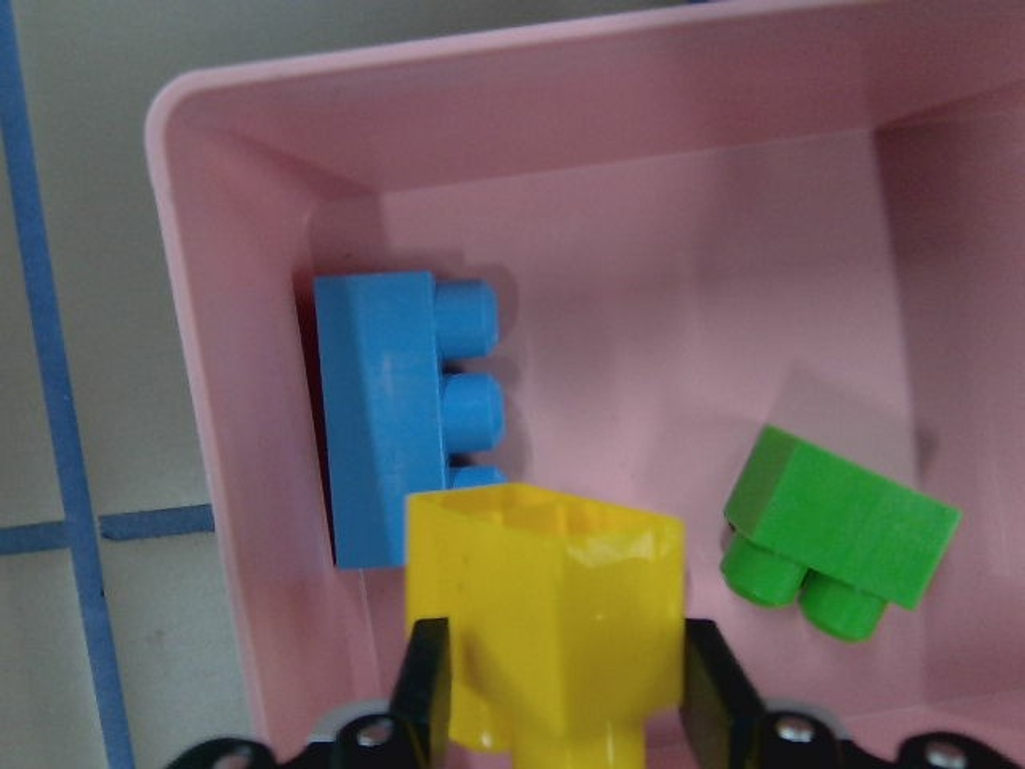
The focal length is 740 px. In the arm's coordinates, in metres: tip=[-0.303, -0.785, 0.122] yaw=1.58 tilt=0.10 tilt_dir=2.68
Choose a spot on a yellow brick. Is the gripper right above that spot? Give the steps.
Yellow brick: pixel (545, 616)
Going straight down, the gripper lands at: (574, 653)
Offset right in the image ≈ -0.008 m
Offset up in the image ≈ 0.018 m
Image right, in the arm's axes = (cos(yaw), sin(yaw)) = (cos(1.58), sin(1.58)) = (-0.009, 1.000)
Image up, in the arm's axes = (-sin(yaw), cos(yaw)) = (-1.000, -0.009)
Move = offset right × image right + offset up × image up = -0.008 × (-0.009, 1.000) + 0.018 × (-1.000, -0.009) = (-0.018, -0.008) m
Target = tip + move = (-0.303, -0.785) + (-0.018, -0.008) = (-0.321, -0.793) m
Length of the move = √((-0.018)² + (-0.008)²) = 0.01970 m
Lined up (within 0.02 m)? 0.01970 < 0.02, so yes
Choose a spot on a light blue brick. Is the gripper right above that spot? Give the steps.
Light blue brick: pixel (386, 417)
Going straight down, the gripper lands at: (574, 653)
Offset right in the image ≈ -0.051 m
Offset up in the image ≈ 0.047 m
Image right, in the arm's axes = (cos(yaw), sin(yaw)) = (cos(1.58), sin(1.58)) = (-0.009, 1.000)
Image up, in the arm's axes = (-sin(yaw), cos(yaw)) = (-1.000, -0.009)
Move = offset right × image right + offset up × image up = -0.051 × (-0.009, 1.000) + 0.047 × (-1.000, -0.009) = (-0.047, -0.051) m
Target = tip + move = (-0.303, -0.785) + (-0.047, -0.051) = (-0.350, -0.836) m
Length of the move = √((-0.047)² + (-0.051)²) = 0.069 m
Lined up (within 0.02 m)? 0.069 ≥ 0.02, so no
